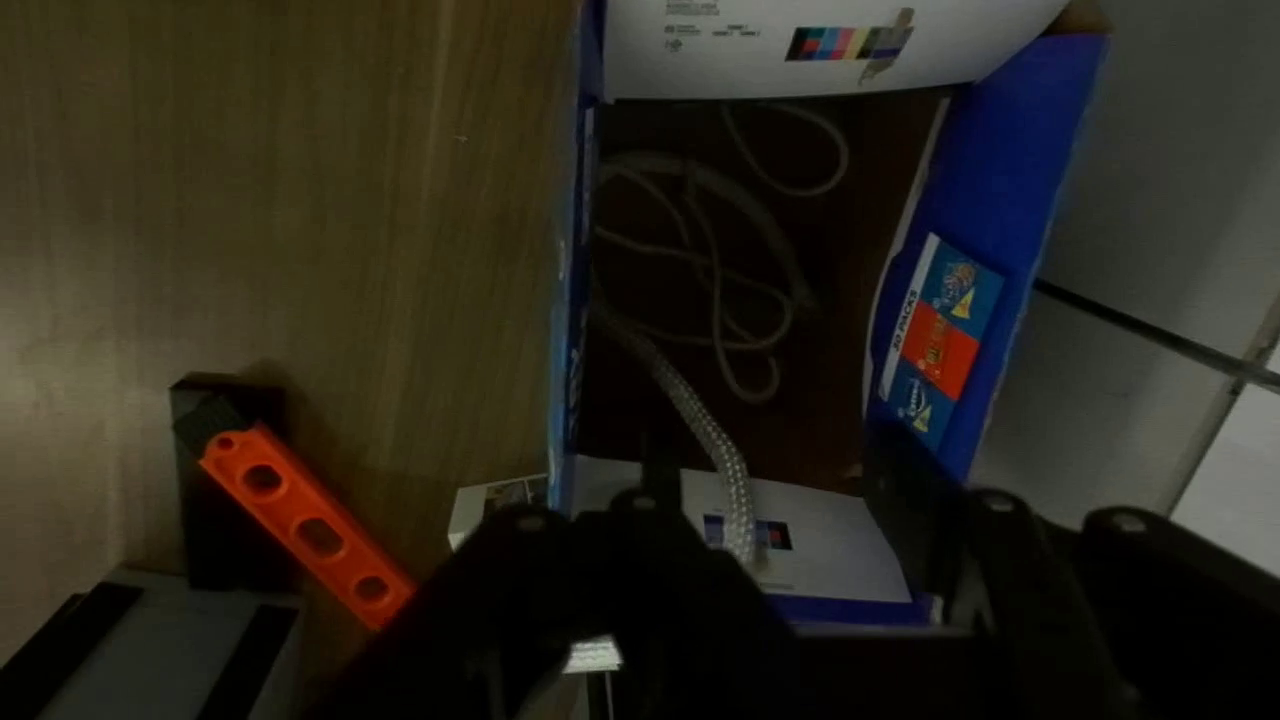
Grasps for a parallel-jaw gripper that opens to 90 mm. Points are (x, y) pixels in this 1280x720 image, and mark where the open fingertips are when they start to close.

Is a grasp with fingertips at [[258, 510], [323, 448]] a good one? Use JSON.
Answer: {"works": true}

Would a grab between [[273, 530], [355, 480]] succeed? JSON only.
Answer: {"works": true}

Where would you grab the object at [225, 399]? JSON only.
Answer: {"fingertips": [[251, 526], [352, 457]]}

